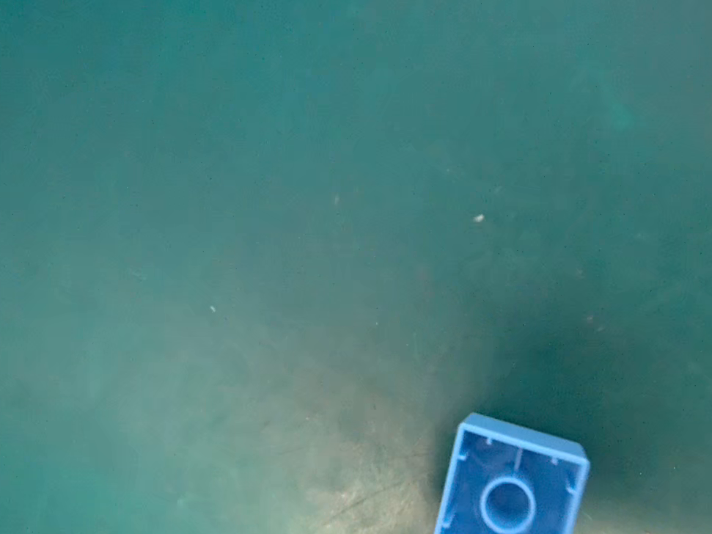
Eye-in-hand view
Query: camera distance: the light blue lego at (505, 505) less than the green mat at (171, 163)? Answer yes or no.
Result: yes
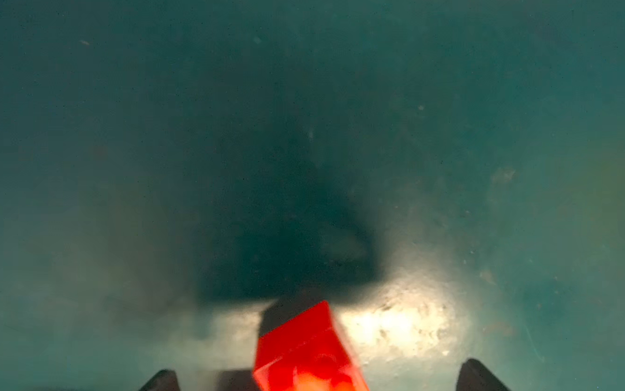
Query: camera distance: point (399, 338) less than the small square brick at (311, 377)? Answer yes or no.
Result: no
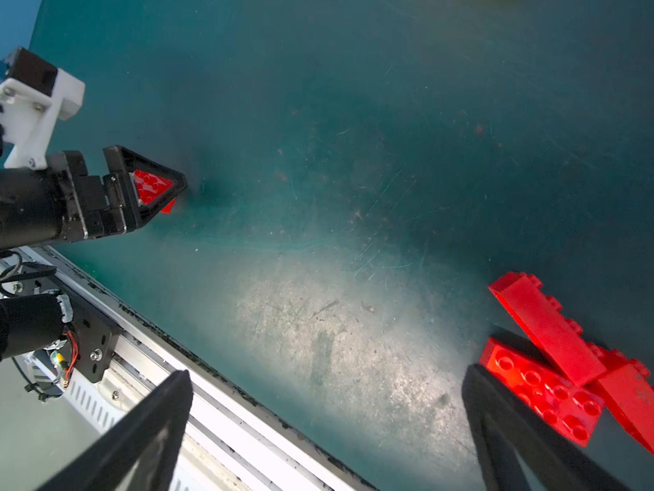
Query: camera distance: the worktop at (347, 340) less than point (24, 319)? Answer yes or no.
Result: yes
